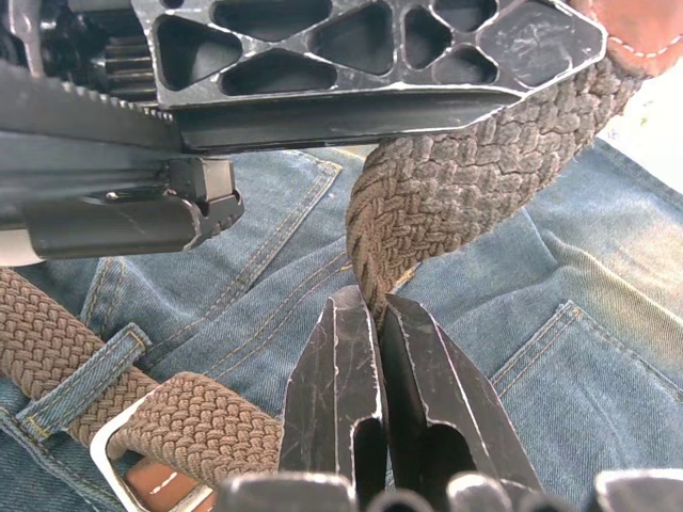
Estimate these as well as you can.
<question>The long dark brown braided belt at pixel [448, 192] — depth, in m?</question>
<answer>0.088 m.</answer>
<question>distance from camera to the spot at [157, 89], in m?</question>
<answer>0.068 m.</answer>
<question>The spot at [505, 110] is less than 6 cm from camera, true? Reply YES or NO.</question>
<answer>NO.</answer>
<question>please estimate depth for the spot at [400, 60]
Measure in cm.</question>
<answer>6.8 cm.</answer>
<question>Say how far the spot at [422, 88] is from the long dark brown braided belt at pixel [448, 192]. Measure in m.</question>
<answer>0.025 m.</answer>
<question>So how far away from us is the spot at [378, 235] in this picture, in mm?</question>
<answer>89 mm.</answer>
